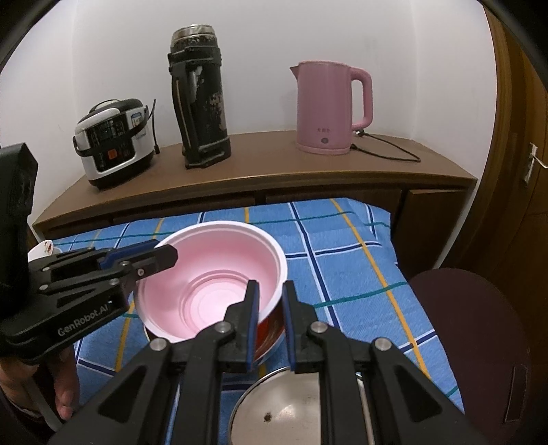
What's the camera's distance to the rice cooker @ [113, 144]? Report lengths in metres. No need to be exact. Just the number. 0.35
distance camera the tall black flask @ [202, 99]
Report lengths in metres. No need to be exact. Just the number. 0.35
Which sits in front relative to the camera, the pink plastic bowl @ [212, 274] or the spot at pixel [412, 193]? pink plastic bowl @ [212, 274]
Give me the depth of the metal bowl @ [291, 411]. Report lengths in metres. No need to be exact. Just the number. 0.13
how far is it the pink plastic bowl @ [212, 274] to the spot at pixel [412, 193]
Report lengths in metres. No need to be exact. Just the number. 0.47
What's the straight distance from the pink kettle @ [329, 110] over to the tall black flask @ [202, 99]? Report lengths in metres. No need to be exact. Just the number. 0.27
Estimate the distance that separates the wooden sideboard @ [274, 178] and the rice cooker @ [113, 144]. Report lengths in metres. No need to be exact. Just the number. 0.38
